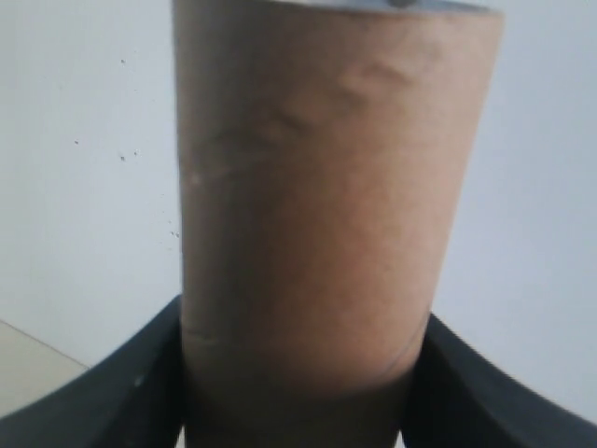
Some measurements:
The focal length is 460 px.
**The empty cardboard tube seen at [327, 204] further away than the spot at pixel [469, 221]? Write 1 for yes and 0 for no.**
0

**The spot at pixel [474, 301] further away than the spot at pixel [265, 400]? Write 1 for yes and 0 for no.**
1

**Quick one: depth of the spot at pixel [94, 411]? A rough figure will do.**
67 mm.

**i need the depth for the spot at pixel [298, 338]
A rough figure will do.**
73 mm.

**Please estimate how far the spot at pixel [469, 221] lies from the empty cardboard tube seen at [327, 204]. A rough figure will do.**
450 mm.

